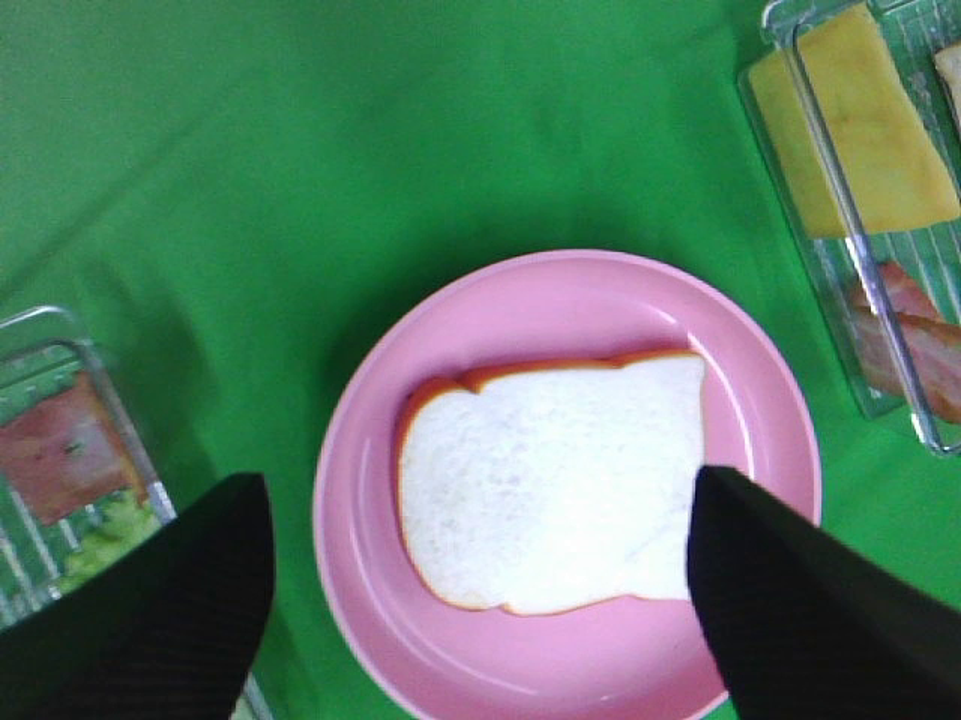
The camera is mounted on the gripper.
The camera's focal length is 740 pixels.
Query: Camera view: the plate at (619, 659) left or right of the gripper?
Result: Right.
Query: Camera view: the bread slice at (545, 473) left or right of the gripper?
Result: Right.
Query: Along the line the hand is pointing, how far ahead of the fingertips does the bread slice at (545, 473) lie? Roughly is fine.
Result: 15 cm.
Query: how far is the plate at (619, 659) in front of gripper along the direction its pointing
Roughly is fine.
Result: 15 cm.
